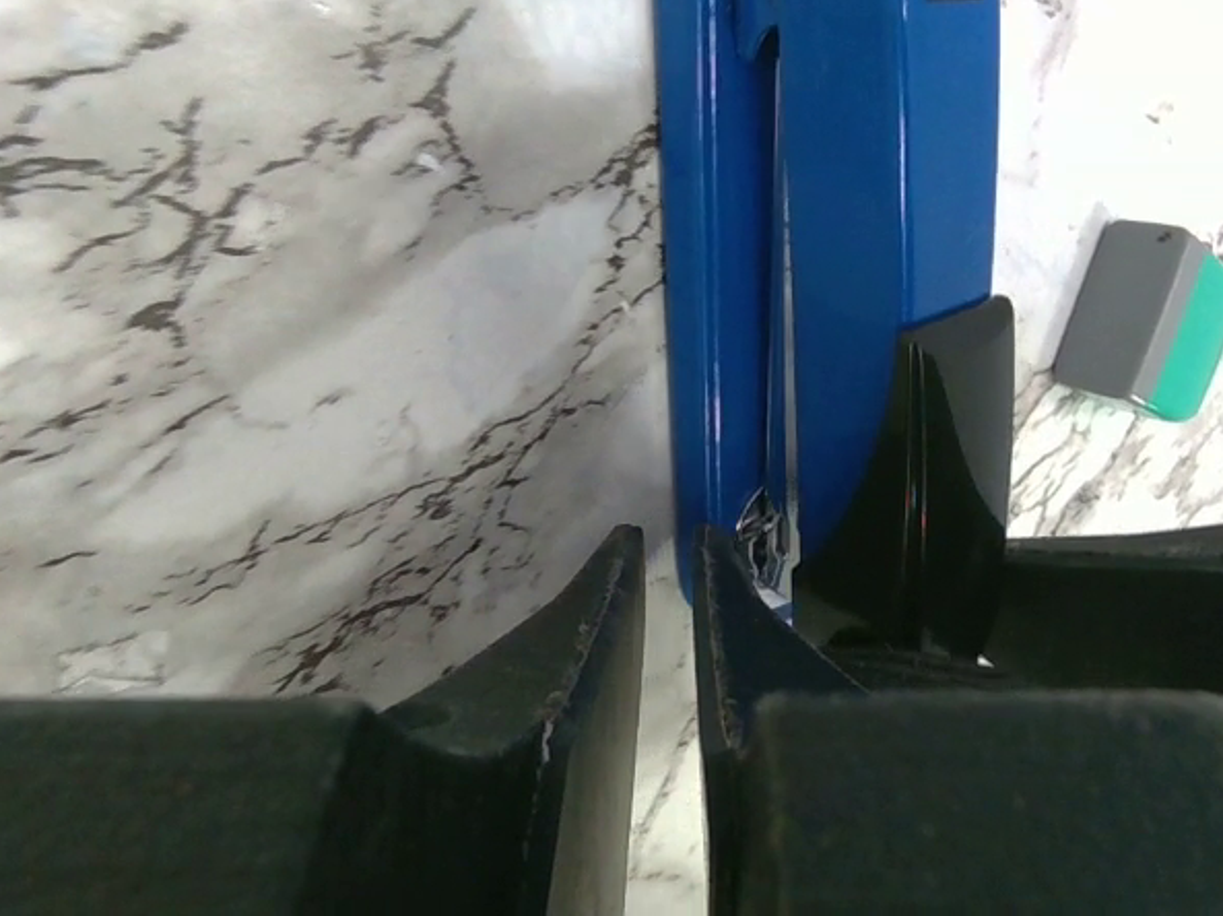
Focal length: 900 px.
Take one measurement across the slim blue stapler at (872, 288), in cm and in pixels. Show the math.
Real size ≈ 4.9 cm
Edge pixels: (666, 296), (990, 284)
Apparent size = sqrt((990 - 666)^2 + (296 - 284)^2) = 324 px
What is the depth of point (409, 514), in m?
0.13
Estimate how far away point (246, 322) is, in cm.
10.6
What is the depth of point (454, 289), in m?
0.12
